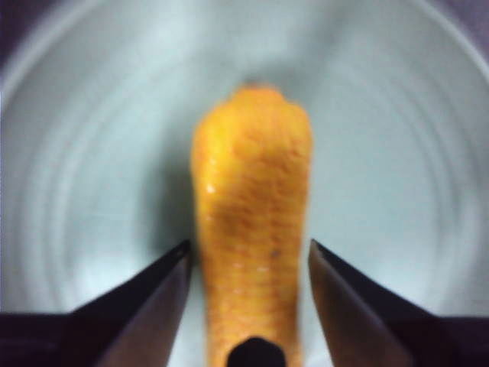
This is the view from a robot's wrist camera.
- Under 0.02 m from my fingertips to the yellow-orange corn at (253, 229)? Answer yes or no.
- No
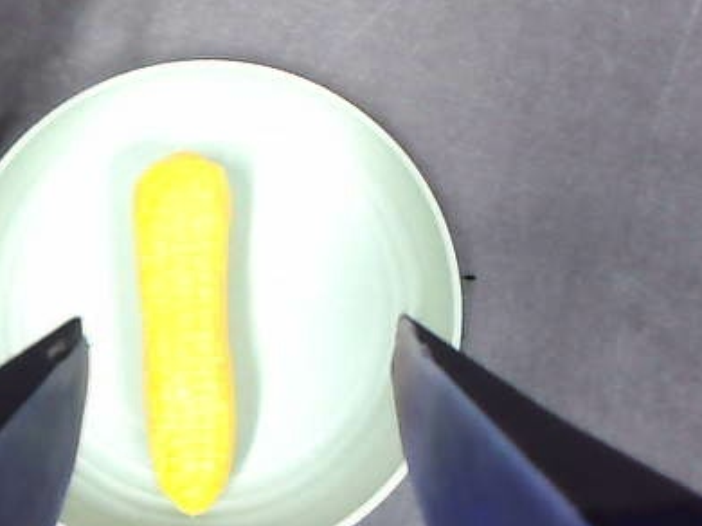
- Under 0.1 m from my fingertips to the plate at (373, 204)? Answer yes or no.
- No
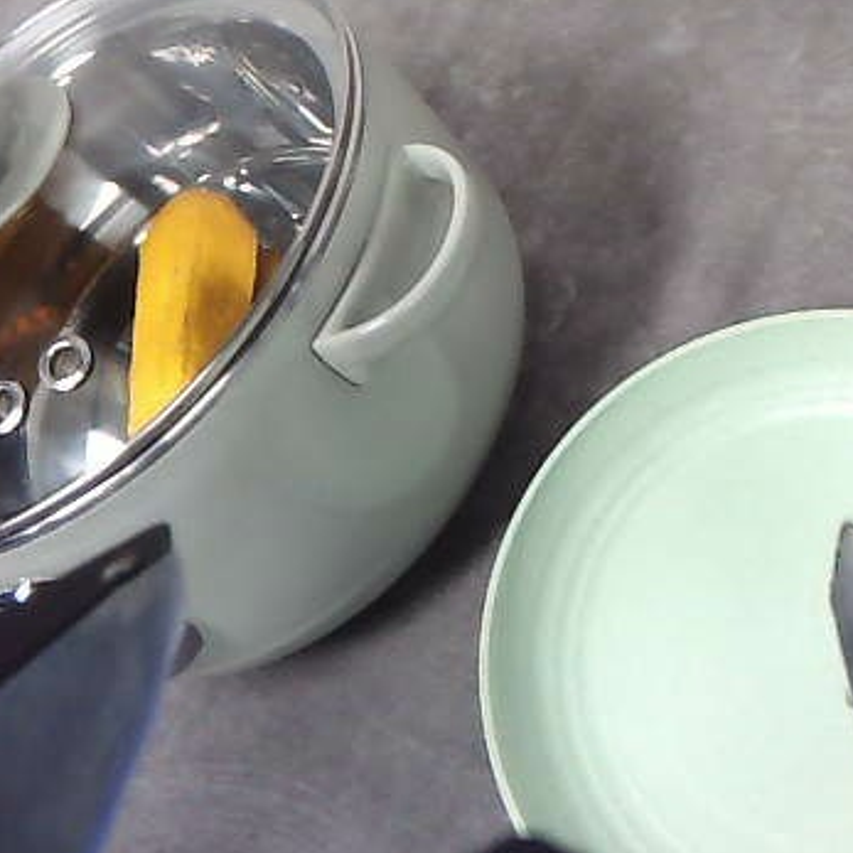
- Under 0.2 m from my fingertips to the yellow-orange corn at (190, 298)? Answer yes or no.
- No
